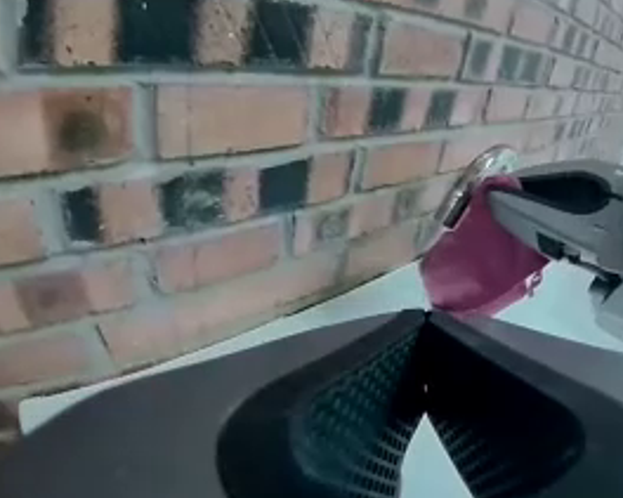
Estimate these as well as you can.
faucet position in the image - faucet not found
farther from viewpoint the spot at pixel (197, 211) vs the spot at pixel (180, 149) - the spot at pixel (197, 211)
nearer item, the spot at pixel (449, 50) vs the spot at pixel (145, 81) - the spot at pixel (145, 81)
